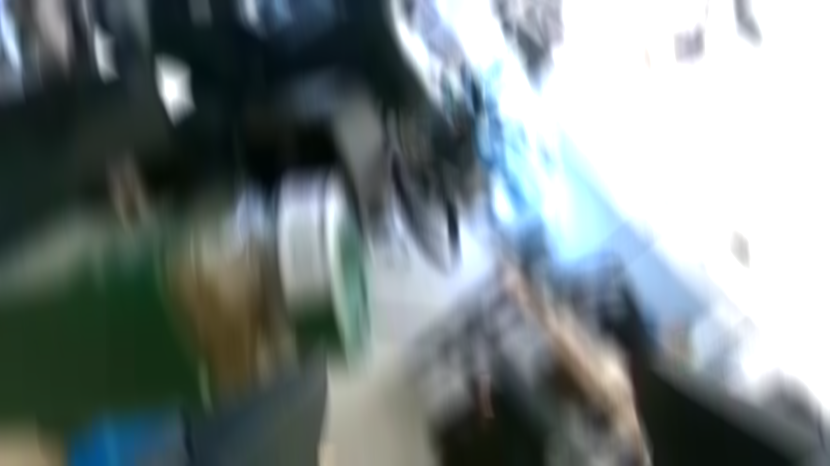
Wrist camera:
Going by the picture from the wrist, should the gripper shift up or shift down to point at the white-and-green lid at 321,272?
up

